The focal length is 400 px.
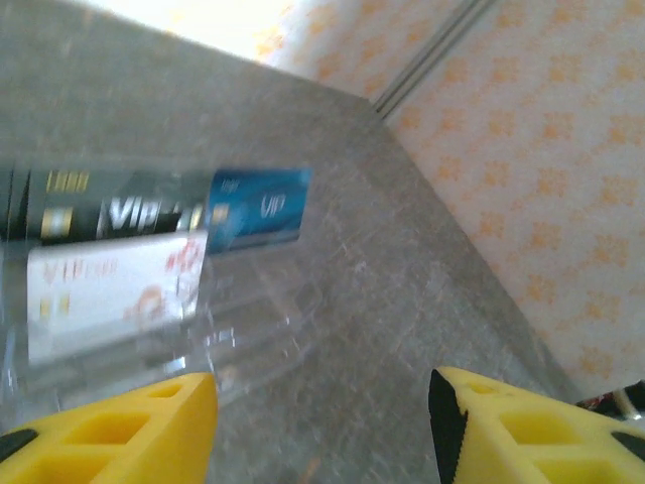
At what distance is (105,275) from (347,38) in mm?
627

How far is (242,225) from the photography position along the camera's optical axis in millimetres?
254

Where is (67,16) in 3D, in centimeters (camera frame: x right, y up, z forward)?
(-25.7, 23.2, 40.4)

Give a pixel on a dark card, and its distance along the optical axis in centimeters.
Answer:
[111,214], 18.6 centimeters

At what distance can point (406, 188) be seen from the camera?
687 millimetres

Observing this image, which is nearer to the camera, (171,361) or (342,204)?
(171,361)

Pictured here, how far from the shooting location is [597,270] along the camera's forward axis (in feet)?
2.09

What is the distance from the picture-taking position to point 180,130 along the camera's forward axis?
0.41 m

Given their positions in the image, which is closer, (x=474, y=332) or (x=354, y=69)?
(x=474, y=332)

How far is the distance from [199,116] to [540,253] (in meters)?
0.60

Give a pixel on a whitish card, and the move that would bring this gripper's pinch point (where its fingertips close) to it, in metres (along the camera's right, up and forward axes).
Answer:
(111, 287), offset (-0.100, 0.013, 0.095)

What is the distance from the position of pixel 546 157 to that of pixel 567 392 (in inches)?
15.16

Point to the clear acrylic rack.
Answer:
[242,334]

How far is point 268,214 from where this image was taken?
0.27 m

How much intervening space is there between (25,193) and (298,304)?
24.4cm

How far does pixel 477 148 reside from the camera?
0.76 metres

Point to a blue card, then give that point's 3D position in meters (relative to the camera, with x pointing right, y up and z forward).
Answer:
(260, 206), at (-0.037, 0.024, 0.260)

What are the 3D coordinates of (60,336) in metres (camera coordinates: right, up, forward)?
(-0.117, -0.043, 0.180)

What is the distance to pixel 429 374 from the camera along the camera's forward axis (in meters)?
0.42

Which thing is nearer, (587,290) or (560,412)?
(560,412)

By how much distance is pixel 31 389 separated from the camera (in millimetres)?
205
